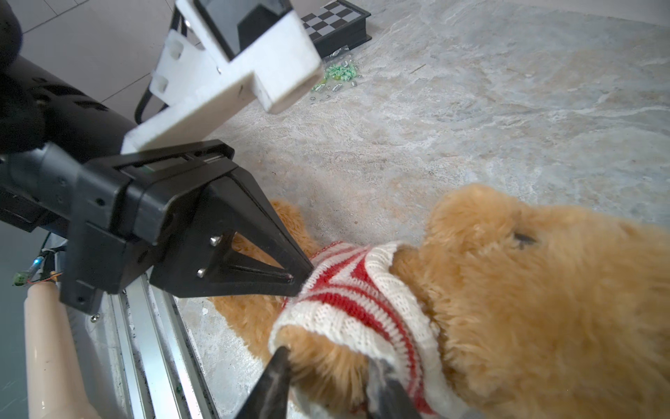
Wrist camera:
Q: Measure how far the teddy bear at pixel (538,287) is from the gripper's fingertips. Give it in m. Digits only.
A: 0.095
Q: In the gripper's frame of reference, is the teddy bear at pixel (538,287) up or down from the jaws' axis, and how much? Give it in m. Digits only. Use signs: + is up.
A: 0.022
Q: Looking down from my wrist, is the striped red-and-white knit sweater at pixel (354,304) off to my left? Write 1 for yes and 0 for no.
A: 0
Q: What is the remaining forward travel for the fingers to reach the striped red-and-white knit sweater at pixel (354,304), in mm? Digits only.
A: 8
